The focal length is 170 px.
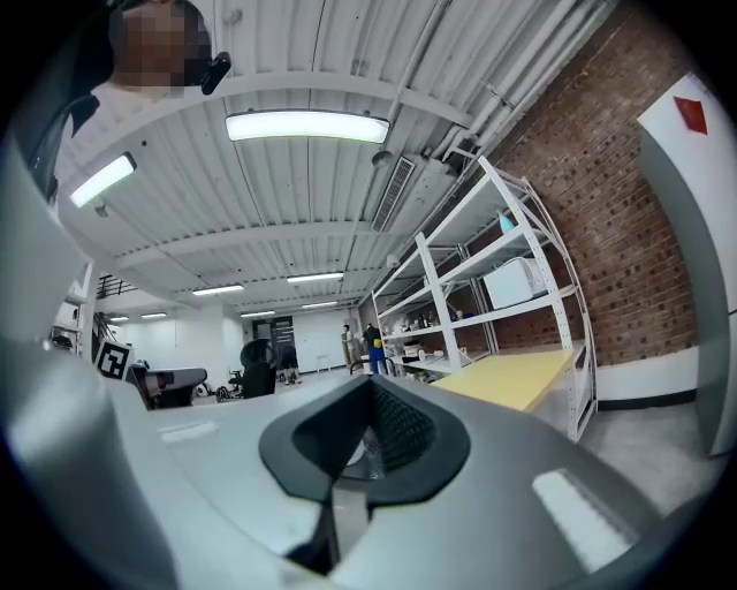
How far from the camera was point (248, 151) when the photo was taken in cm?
114.9

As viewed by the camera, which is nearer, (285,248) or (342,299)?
(285,248)

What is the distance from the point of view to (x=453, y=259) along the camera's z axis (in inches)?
82.78

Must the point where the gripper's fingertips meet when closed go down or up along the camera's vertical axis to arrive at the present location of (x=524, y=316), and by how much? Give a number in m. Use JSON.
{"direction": "down", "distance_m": 0.158}

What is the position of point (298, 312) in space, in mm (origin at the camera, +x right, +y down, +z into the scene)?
(-2525, 657, 5518)

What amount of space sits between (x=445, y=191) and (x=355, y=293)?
4447mm

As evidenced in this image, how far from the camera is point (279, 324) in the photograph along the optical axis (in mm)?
5382

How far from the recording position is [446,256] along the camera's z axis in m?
2.130

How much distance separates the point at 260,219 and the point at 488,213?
2726 millimetres

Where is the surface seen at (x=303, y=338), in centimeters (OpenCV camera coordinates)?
(-230.8, 146.8, 533.1)

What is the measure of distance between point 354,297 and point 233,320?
4.053 m

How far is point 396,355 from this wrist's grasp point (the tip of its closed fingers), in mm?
3527

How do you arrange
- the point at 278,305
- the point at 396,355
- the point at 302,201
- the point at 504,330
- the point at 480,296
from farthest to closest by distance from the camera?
the point at 278,305, the point at 396,355, the point at 302,201, the point at 480,296, the point at 504,330

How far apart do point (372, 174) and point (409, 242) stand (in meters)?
1.369

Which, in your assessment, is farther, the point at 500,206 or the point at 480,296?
the point at 480,296

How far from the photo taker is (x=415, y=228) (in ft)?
8.411

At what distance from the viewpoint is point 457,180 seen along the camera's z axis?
5.351 feet

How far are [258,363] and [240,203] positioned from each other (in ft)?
6.628

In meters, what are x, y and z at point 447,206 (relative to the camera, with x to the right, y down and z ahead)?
(0.964, -1.140, 2.048)

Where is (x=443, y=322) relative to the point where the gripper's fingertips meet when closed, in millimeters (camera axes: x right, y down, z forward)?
(643, 210, 1400)

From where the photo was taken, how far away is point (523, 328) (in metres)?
1.301

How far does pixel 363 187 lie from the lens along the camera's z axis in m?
1.999

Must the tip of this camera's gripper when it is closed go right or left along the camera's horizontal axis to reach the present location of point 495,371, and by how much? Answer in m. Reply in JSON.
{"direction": "right", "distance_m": 0.652}

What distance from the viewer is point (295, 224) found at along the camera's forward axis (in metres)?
2.338

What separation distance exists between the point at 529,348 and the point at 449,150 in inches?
78.69

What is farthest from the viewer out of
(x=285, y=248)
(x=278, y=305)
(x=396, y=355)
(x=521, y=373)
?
(x=278, y=305)

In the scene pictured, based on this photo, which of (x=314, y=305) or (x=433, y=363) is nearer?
(x=433, y=363)
